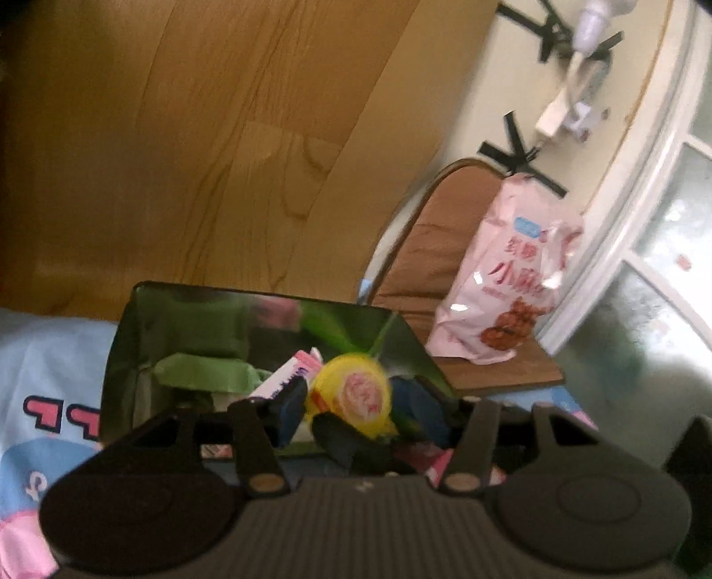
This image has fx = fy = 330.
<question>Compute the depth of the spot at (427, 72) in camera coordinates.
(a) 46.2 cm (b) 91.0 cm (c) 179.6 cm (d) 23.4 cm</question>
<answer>d</answer>
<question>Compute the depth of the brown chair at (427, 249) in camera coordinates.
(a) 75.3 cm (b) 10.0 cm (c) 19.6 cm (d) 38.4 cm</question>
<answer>d</answer>
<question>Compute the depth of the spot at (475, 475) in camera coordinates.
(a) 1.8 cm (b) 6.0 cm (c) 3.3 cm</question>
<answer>b</answer>
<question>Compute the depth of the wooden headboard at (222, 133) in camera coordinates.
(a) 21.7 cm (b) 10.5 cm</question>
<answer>a</answer>
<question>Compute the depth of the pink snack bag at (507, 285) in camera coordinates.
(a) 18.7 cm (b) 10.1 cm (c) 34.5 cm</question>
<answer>c</answer>
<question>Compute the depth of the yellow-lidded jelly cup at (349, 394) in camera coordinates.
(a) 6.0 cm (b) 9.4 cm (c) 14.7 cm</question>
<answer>c</answer>
